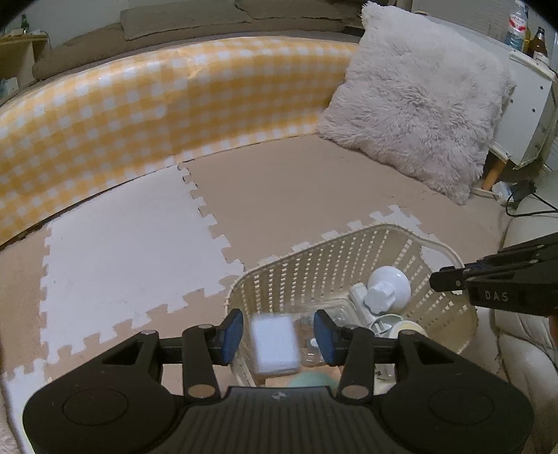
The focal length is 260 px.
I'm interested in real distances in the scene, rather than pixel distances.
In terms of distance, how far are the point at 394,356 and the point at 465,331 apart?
138 mm

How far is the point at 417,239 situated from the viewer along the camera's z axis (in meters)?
0.221

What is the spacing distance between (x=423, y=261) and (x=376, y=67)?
407mm

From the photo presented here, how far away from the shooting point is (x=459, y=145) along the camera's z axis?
1.194 ft

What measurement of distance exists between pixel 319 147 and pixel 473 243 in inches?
14.14

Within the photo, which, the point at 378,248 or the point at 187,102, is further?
the point at 187,102

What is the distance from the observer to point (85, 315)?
250 millimetres

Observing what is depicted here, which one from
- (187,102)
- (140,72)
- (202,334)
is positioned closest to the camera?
(202,334)

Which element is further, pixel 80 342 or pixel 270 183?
pixel 270 183

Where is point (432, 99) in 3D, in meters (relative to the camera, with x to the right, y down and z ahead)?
(0.279, -0.280, 0.347)

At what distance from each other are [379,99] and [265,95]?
218 millimetres

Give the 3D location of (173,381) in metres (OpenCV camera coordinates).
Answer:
(-0.103, 0.124, 0.219)

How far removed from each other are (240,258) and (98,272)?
200 millimetres

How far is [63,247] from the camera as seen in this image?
31.2 cm

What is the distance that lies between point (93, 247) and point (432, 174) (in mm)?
601

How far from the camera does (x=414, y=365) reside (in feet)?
0.225

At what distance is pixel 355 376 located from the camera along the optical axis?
6.8 centimetres

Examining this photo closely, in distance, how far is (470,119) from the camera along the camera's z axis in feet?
1.075

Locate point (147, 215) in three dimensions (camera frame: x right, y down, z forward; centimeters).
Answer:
(-20.0, -6.0, 36.1)

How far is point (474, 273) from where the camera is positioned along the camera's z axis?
0.487 ft

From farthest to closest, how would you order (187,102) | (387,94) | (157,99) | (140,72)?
(387,94) > (187,102) > (157,99) > (140,72)

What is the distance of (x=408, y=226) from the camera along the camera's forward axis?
373 millimetres

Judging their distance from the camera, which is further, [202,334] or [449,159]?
[449,159]
